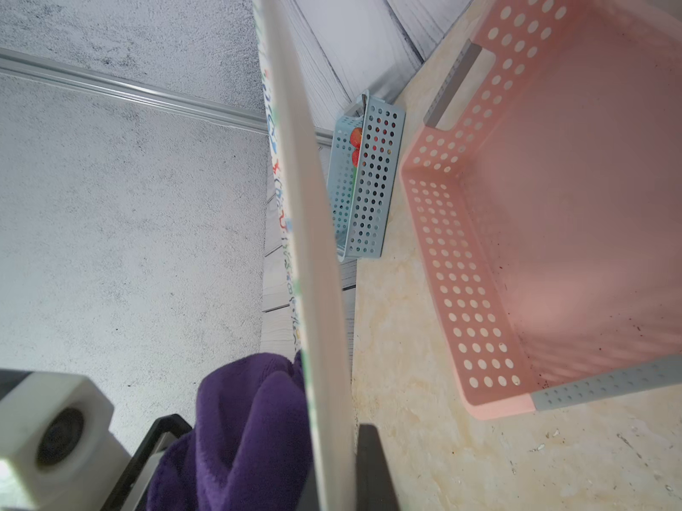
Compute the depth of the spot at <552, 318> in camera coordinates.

25.3 centimeters

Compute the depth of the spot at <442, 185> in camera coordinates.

37.7 centimeters

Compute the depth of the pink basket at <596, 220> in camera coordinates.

22.9 centimeters

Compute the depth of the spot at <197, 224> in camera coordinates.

60.8 centimeters

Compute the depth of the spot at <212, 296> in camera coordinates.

60.1 centimeters

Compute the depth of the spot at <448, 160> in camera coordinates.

36.7 centimeters

